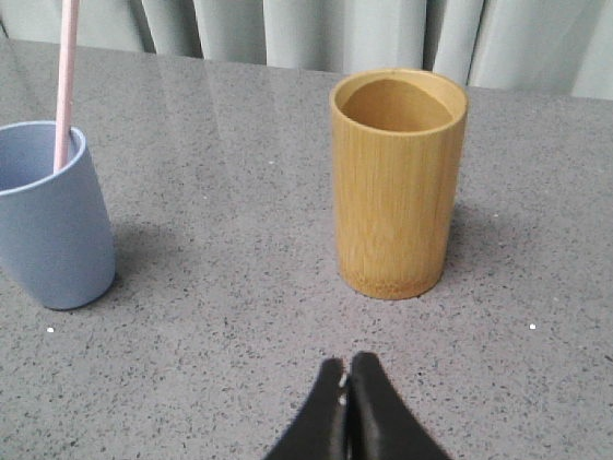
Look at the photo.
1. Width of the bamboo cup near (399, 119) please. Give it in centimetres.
around 7 cm
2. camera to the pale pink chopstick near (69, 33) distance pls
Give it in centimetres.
around 30 cm
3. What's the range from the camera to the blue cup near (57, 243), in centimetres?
around 31 cm
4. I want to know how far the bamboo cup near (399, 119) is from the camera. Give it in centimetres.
around 35 cm
